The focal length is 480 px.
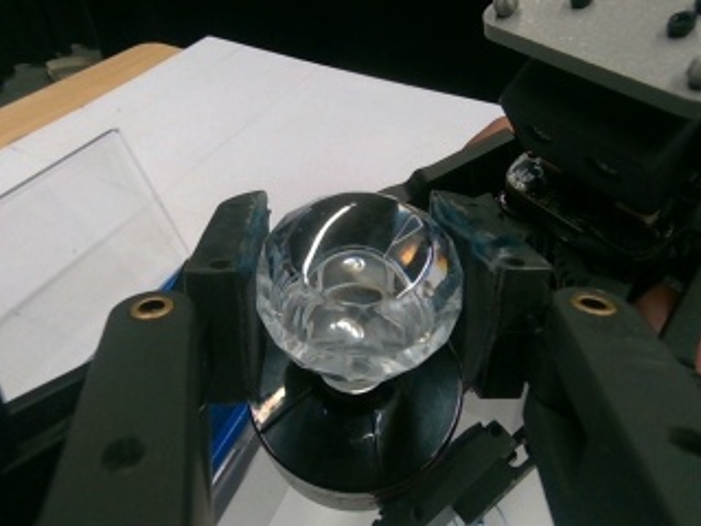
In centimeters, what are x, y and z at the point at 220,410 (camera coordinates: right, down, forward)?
(-5.9, 6.7, 21.2)

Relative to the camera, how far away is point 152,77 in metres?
0.474

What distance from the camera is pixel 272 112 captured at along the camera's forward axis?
1.448ft

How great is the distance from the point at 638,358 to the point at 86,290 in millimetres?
283

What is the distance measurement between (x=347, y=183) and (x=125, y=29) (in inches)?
39.47

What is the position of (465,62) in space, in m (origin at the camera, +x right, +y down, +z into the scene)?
(0.170, -0.299, 0.716)

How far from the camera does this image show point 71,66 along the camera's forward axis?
189.4cm

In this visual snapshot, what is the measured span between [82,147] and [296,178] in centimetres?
17.6

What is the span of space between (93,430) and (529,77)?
117mm

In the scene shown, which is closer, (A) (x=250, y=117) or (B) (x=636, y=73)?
(B) (x=636, y=73)

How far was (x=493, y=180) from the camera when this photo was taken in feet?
0.550

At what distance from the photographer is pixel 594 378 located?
64mm

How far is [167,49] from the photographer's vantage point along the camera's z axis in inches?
22.28

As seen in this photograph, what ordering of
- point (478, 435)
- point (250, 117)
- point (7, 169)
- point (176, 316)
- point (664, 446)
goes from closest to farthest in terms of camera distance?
point (664, 446) < point (176, 316) < point (478, 435) < point (7, 169) < point (250, 117)

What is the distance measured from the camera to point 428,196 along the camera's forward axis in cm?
16.6

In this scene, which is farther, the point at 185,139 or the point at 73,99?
the point at 73,99

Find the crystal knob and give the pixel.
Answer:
(358, 283)

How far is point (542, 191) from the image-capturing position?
0.477ft
